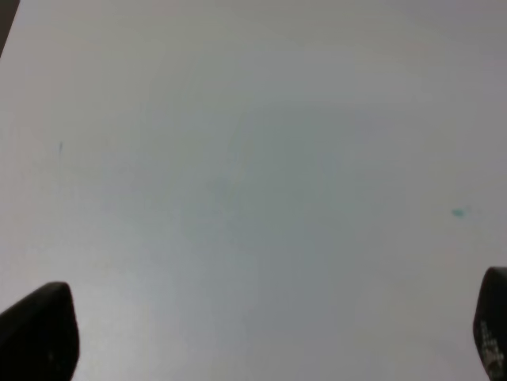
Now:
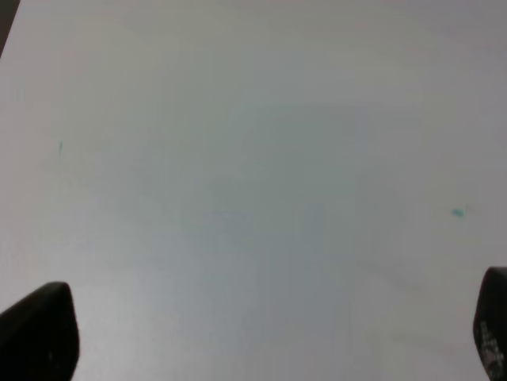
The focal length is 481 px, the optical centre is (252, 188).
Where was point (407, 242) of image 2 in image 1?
[408, 242]
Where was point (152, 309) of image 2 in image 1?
[152, 308]
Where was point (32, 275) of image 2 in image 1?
[31, 275]
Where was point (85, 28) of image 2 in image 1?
[85, 27]
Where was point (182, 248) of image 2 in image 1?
[182, 247]
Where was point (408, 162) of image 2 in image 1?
[408, 162]
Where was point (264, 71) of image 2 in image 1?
[264, 71]
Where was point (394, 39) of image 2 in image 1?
[395, 39]
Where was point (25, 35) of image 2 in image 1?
[25, 34]
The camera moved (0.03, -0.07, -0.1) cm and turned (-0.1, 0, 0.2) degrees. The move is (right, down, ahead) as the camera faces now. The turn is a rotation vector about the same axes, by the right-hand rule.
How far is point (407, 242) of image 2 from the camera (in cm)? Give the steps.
In image 1: (408, 242)
Lens distortion: small
Without the rotation = (408, 242) rotated by (0.1, 0, -0.2) degrees = (408, 241)
Parallax in x = 408 - 407 = 1 px, too small to triangulate
Depth ≈ 37.6 cm
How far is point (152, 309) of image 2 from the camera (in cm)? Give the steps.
In image 1: (152, 308)
Lens distortion: small
Without the rotation = (152, 308) rotated by (0.1, 0, -0.2) degrees = (152, 307)
Parallax in y = 307 - 309 = -2 px, too small to triangulate
Depth ≈ 34.7 cm
